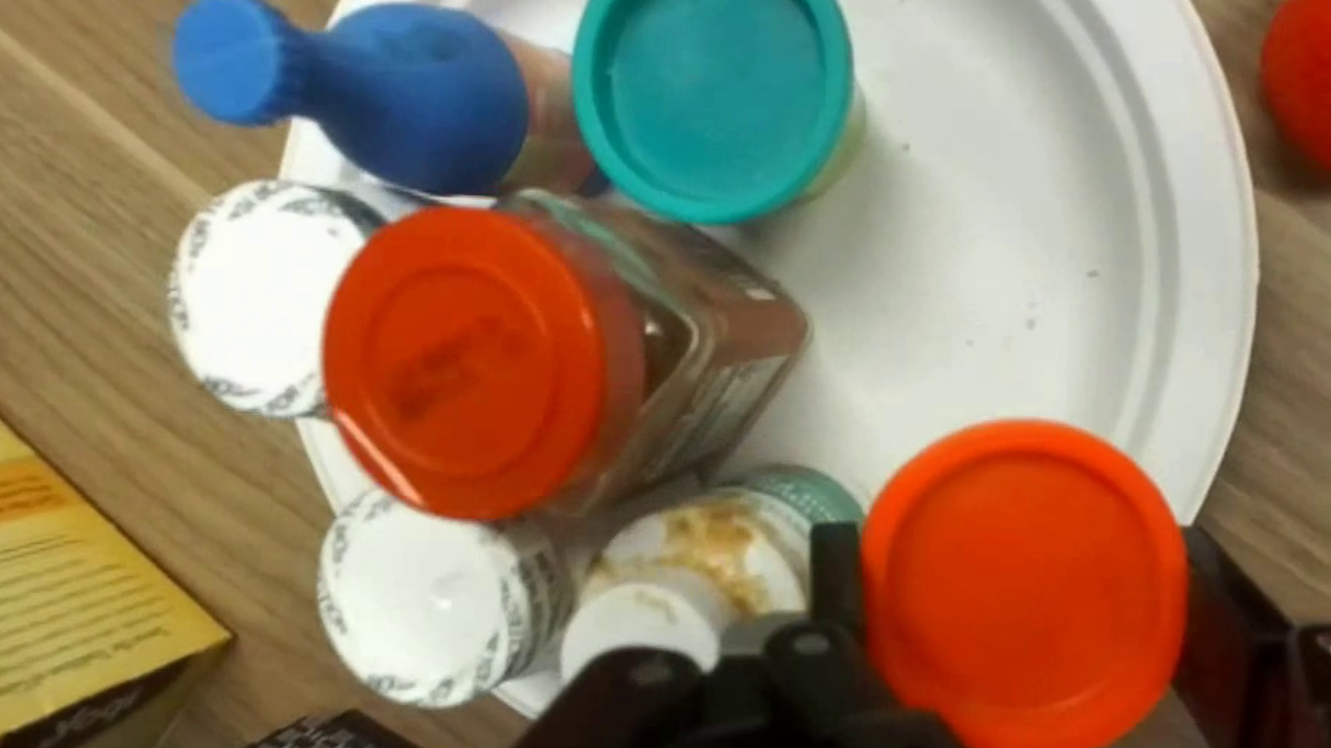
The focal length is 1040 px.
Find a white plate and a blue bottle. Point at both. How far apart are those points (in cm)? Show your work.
White plate: pixel (1031, 197), depth ≈ 22.6 cm
Blue bottle: pixel (425, 99), depth ≈ 17.3 cm
Offset in the image plane ≈ 11.1 cm
Depth offset = 22.6 − 17.3 = 5.3 cm
Total distance = √(offset in the image plane² + depth offset²) = √(11.1² + 5.3²) = 12.3 cm
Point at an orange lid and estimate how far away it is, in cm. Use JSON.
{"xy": [1022, 590], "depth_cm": 15.9}
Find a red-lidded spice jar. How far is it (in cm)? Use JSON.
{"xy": [466, 361], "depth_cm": 14.2}
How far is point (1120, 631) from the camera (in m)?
0.156
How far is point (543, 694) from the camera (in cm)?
24.7
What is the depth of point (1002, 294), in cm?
23.1
